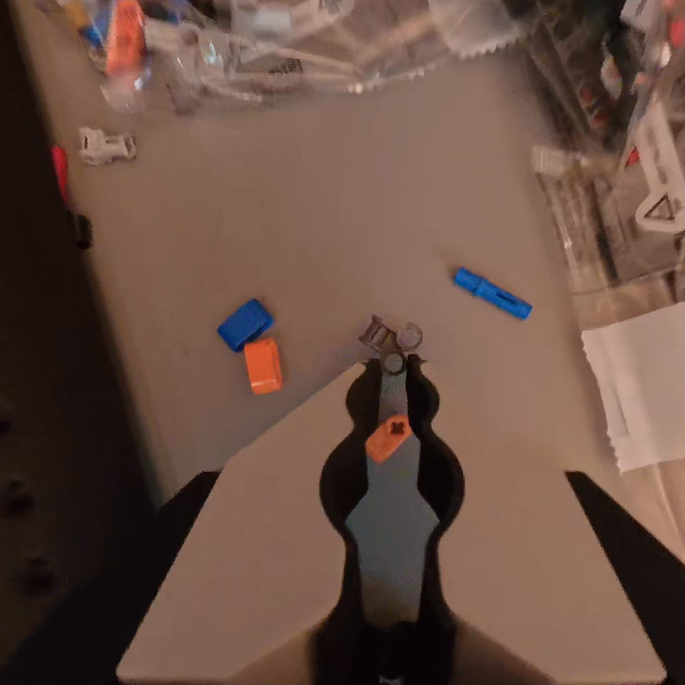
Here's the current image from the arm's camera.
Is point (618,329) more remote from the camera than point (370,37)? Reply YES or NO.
NO
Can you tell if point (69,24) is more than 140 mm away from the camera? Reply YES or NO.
YES
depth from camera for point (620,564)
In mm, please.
Looks like 71 mm.
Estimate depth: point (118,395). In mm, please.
Roughly 170 mm from the viewpoint.
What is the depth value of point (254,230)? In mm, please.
Roughly 179 mm from the viewpoint.
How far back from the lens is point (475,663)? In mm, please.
It's 63 mm away.
